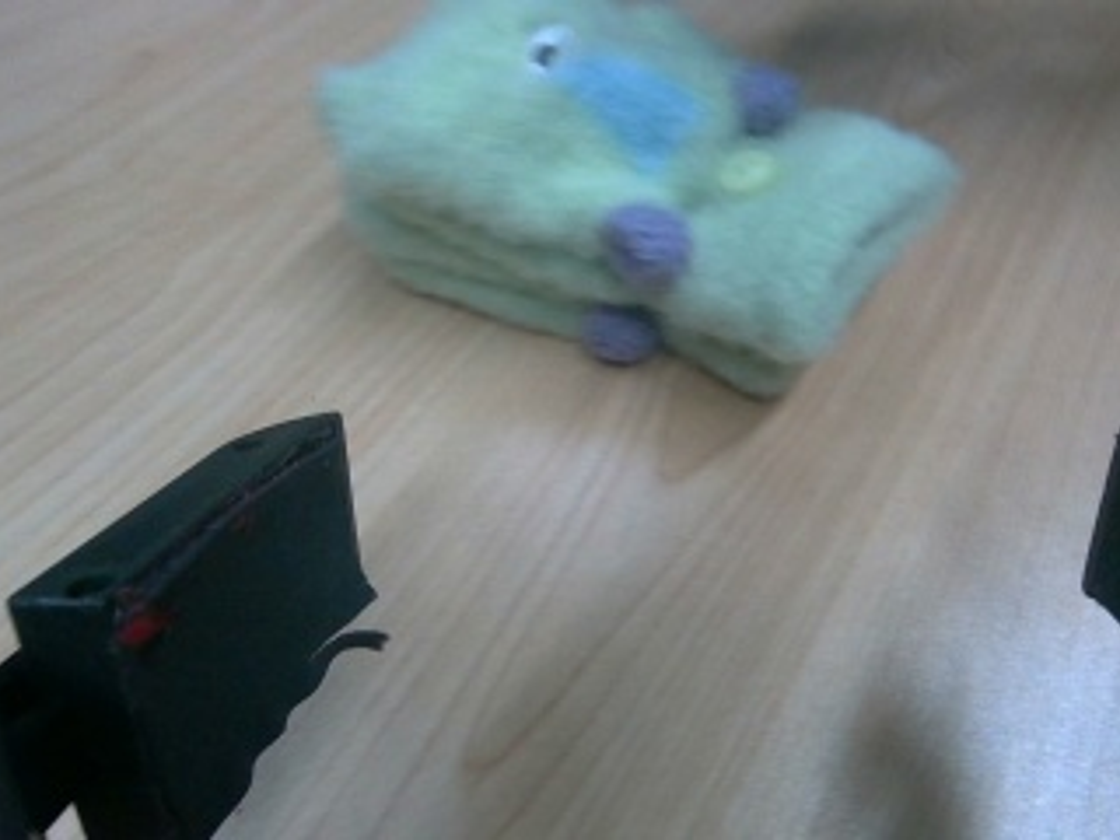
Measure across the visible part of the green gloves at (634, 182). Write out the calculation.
True size: about 11.2 cm
Edge pixels: (330, 71), (879, 272)
Size in the image = sqrt((879 - 330)^2 + (272 - 71)^2) = 585 px
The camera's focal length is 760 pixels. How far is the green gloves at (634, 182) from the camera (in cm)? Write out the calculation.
Depth = focal length * true size / size in the image = 760 * 11.2 / 585 = 14.6 cm
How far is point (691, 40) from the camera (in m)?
0.16
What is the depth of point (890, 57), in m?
0.23
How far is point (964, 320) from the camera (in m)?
0.17
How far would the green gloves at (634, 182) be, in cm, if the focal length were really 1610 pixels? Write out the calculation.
Depth = focal length * true size / size in the image = 1610 * 11.2 / 585 = 30.8 cm
